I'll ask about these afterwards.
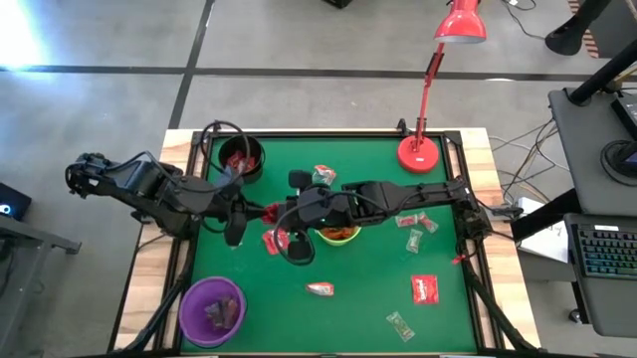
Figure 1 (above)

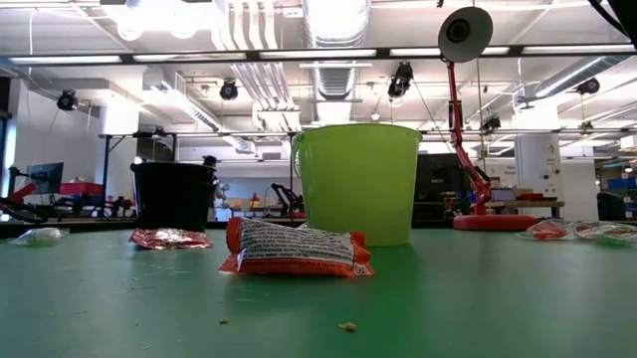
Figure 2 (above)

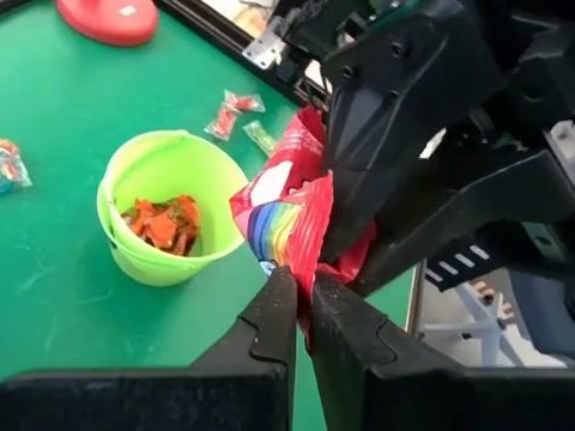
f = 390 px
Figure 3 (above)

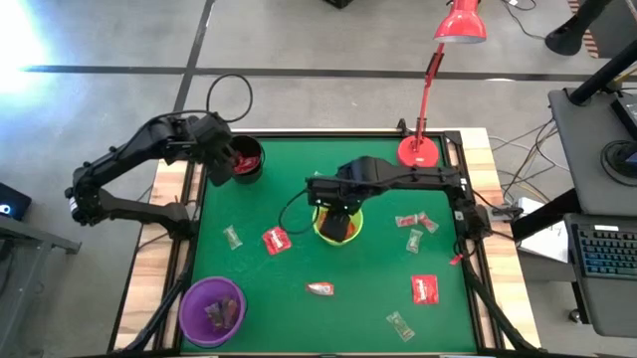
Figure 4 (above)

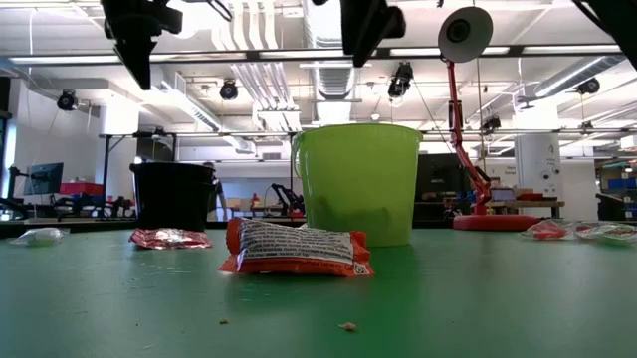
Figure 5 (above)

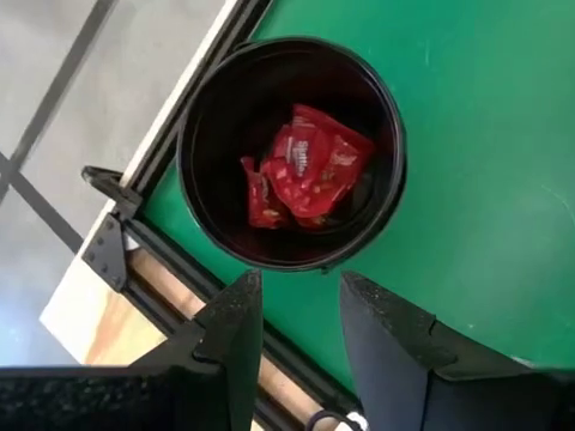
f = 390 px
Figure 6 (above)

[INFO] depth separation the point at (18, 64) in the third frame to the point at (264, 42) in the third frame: 248mm
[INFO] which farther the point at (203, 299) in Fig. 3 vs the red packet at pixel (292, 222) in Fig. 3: the point at (203, 299) in Fig. 3
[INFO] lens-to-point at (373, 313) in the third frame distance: 79mm
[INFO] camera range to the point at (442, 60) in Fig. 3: 105mm
